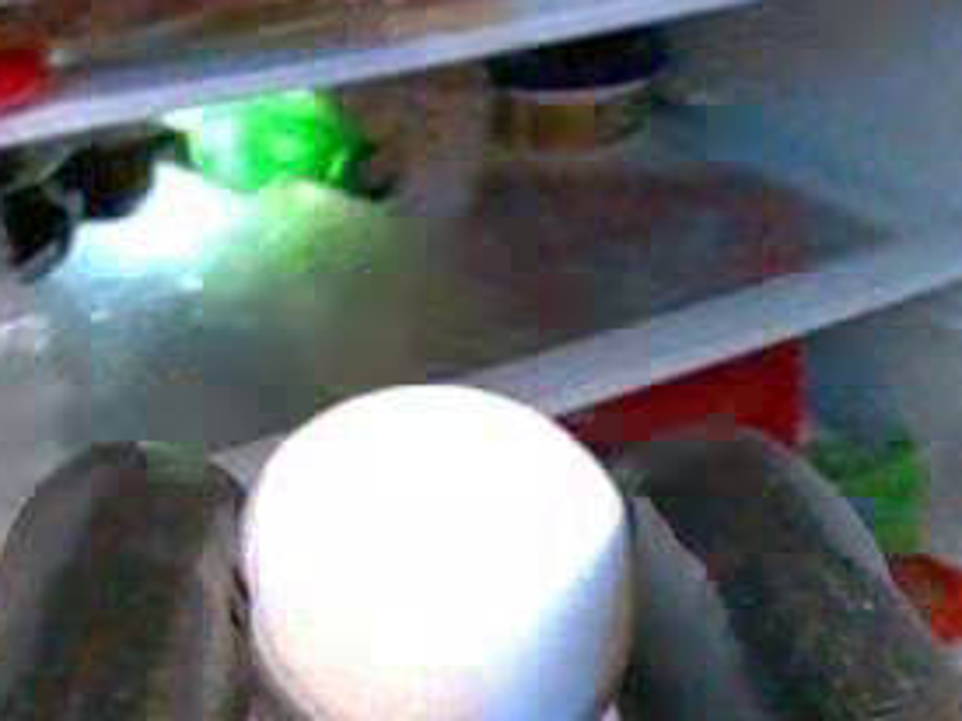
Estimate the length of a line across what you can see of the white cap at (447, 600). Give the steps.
Actual size: about 2.3 cm
Endpoints: (250, 600), (627, 600)
Size in the image = 627 - 250 = 377 px
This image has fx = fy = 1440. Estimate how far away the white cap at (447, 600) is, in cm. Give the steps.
Depth = focal length * actual size / size in the image = 1440 * 2.3 / 377 = 8.8 cm
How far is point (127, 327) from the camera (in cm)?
64.9
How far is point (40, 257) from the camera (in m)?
0.663
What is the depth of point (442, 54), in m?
0.442
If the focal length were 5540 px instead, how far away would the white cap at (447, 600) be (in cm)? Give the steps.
Depth = focal length * actual size / size in the image = 5540 * 2.3 / 377 = 33.8 cm
